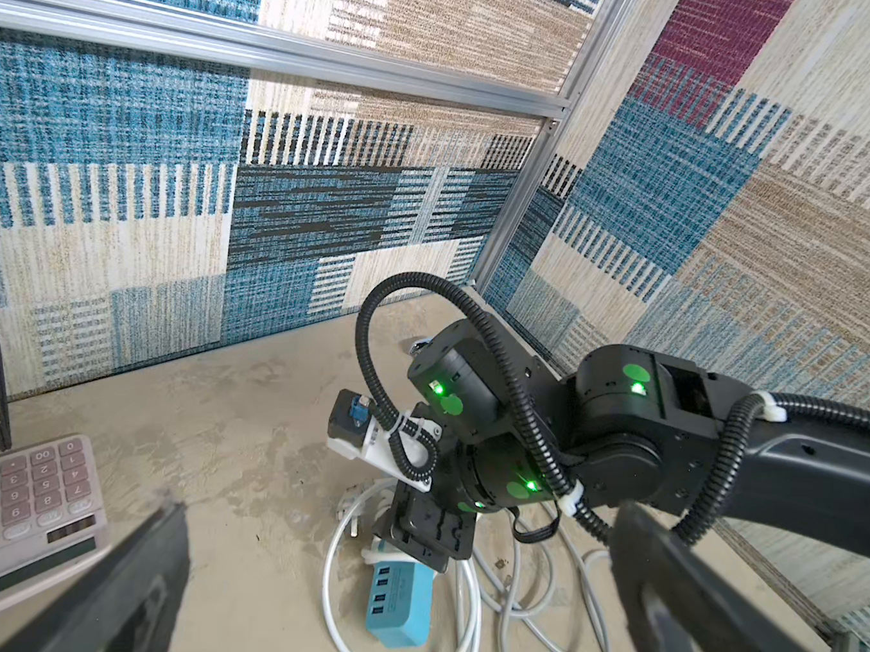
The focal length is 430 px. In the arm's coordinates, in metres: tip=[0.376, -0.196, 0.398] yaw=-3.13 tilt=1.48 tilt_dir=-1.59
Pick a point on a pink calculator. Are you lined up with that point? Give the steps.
Pink calculator: at (7, 529)
Going straight down, the gripper lands: below the image
Gap right in the image ≈ -0.234 m
Gap up in the image ≈ 0.144 m
Image right, in the arm's axes = (cos(yaw), sin(yaw)) = (cos(-3.13), sin(-3.13)) = (-1.000, -0.012)
Image up, in the arm's axes = (-sin(yaw), cos(yaw)) = (0.012, -1.000)
Move = gap right × image right + gap up × image up = -0.234 × (-1.000, -0.012) + 0.144 × (0.012, -1.000) = (0.236, -0.141) m
New position = tip + move = (0.376, -0.196) + (0.236, -0.141) = (0.612, -0.337) m
Length of the move = √(0.236² + (-0.141)²) = 0.275 m
Lined up (within 0.02 m)? 0.275 ≥ 0.02, so no
